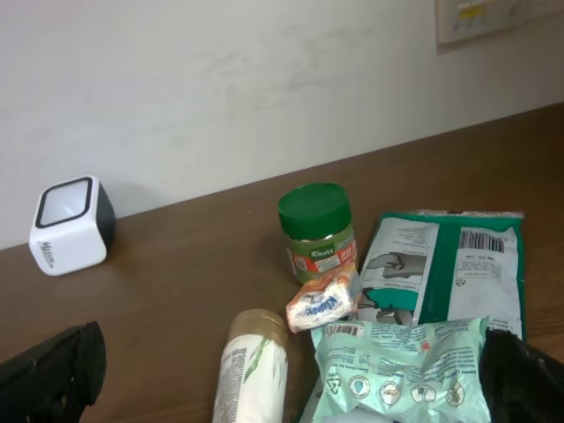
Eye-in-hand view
Q1. How much distance separates the camera from the surface at (205, 373)? Answer in metres.
A1. Its depth is about 0.316 m.

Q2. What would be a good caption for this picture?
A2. Assorted packets and containers sit on a brown wooden surface against a pale wall.

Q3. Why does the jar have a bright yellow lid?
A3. Its lid is green, not yellow.

Q4. Say the depth of the surface at (14, 344). Answer in metres.
A4. Estimated at 0.406 m.

Q5. What's farther from the viewpoint: the dark green packet near (451, 264) or the cream tube near (254, 374)?
A5. Probably the dark green packet.

Q6. For the log: distance between the dark green packet near (451, 264) and the cream tube near (254, 374)? Answer in metres.
A6. Approximately 0.199 m.

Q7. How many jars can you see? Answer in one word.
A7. One

